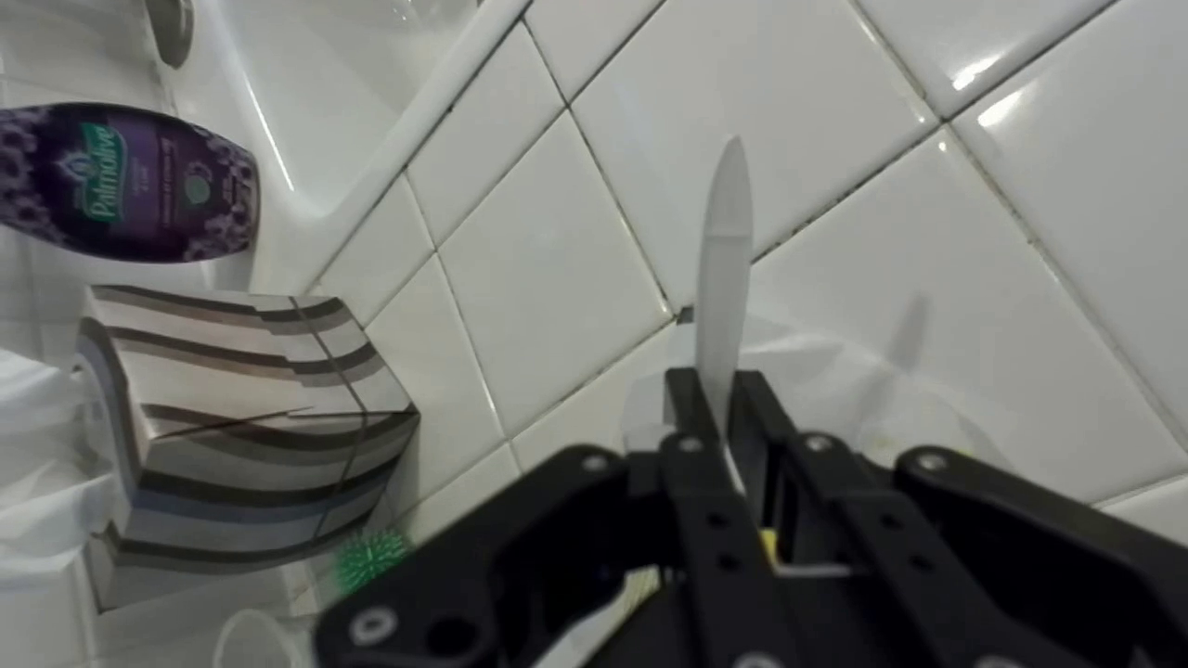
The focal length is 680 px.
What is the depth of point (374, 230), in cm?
40.9
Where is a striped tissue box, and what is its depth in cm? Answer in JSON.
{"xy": [251, 436], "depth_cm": 30.9}
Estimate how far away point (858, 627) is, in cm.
8.6
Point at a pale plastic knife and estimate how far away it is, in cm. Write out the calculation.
Position in the image: (727, 250)
Edges: (697, 283), (747, 289)
Span in pixels = √((747 - 697)² + (289 - 283)²) = 50 px
True span ≈ 1.2 cm
Depth = focal length · true span / span in pixels = 680 · 1.2 / 50 = 16.3 cm
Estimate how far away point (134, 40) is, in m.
0.65
